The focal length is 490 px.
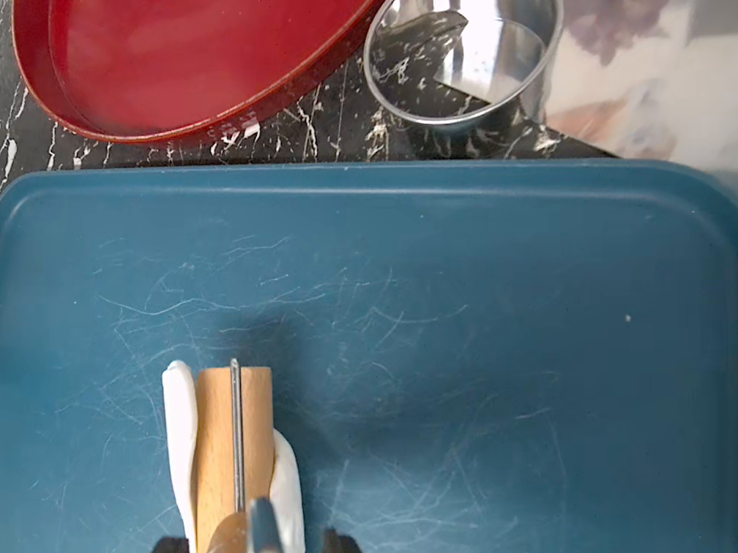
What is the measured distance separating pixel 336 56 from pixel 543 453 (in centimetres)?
18.2

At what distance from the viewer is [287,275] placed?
9.02 inches

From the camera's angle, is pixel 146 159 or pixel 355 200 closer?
pixel 355 200

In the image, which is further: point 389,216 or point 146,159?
point 146,159

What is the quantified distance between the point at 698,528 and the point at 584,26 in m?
0.18

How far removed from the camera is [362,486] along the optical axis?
0.20 meters

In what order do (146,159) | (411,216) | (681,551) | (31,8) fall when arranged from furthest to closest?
(31,8) > (146,159) > (411,216) > (681,551)

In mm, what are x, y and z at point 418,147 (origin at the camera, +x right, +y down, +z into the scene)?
(19, -54, 231)

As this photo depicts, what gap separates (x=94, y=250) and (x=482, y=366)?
217mm

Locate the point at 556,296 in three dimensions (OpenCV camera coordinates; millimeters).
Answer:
(66, 7, 202)

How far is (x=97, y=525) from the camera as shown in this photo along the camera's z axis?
0.723 feet

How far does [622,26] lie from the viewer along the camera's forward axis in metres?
0.23

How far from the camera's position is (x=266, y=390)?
179 mm

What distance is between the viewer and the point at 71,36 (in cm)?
31.4

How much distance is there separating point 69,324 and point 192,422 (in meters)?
0.14

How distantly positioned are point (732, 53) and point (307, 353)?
0.19 meters

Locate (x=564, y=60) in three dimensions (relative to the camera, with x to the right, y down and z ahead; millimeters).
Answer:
(77, -83, 227)

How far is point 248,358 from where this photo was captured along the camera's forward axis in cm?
22.3

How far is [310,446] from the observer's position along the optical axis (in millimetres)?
207

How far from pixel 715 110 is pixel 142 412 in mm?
264

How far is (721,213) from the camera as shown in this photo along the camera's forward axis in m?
0.20

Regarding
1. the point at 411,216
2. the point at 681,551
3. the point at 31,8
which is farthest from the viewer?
the point at 31,8

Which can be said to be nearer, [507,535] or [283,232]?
[507,535]
